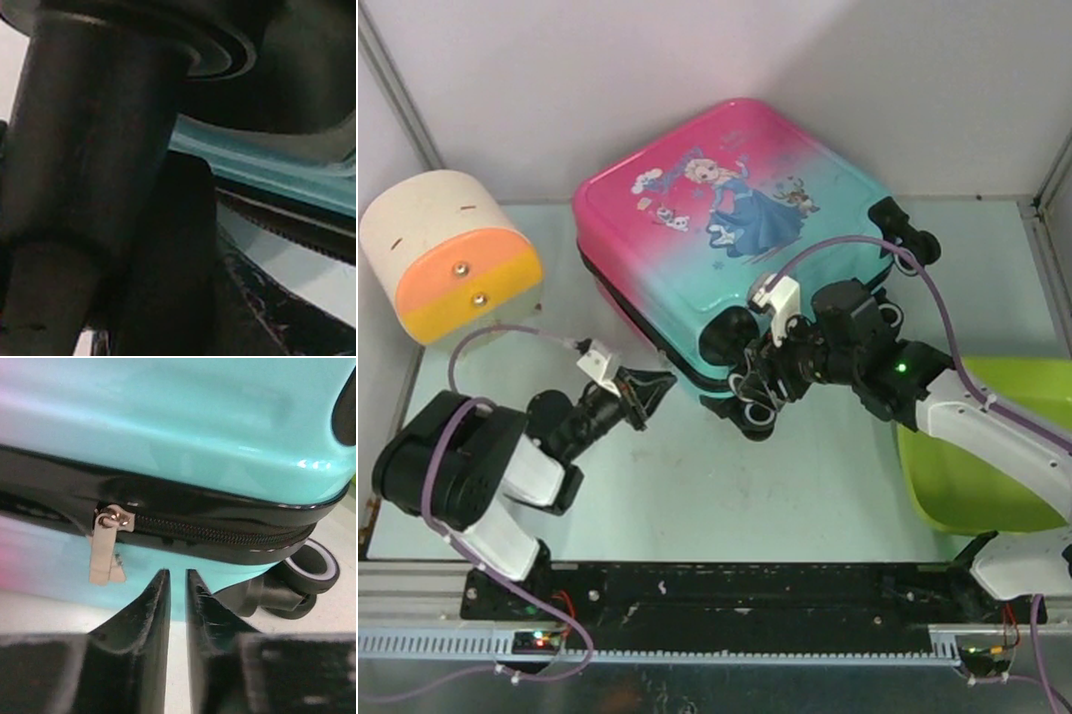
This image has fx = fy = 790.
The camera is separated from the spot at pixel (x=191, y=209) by 12.4 cm.
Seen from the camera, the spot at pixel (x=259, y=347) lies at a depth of 9.6 cm.
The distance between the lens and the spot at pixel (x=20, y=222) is 11.2 cm.
